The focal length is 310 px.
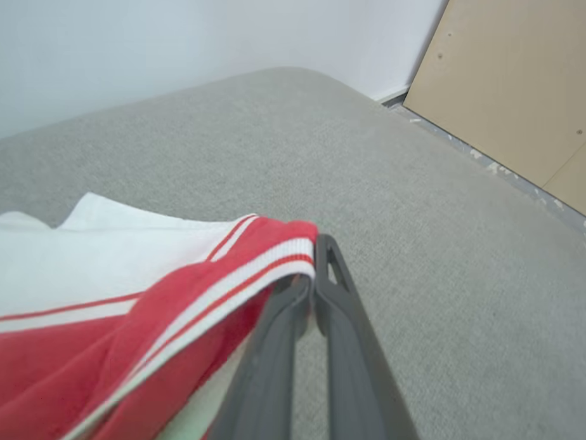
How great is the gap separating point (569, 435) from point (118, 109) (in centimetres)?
45.8

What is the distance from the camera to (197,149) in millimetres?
273

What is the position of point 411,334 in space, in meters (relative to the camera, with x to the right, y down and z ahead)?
(0.077, 0.075, 0.191)

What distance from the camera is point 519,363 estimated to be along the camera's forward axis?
0.201 metres

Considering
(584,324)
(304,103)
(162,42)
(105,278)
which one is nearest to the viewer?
(105,278)

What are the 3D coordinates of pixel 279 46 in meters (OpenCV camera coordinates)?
(-0.024, -0.335, 0.610)

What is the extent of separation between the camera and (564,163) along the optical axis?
91.9cm

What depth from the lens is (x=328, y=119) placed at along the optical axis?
35.5cm

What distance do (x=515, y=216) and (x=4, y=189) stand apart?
44.6 cm

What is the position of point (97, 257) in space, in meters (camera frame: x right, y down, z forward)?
(-0.101, 0.020, 0.163)

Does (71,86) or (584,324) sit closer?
(584,324)

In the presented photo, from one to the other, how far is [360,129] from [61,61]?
366mm

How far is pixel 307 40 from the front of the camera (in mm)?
648

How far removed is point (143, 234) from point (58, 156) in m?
0.125

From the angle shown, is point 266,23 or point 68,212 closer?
point 68,212

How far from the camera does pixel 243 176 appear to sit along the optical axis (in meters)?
0.256

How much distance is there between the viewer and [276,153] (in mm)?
287

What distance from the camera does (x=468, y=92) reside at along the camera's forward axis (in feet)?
3.296

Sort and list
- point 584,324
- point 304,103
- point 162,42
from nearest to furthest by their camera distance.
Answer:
point 584,324
point 304,103
point 162,42

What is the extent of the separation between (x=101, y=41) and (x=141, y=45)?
51 mm

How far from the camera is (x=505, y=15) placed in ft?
2.798

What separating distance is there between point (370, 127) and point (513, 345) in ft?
0.858

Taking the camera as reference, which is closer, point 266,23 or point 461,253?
point 461,253
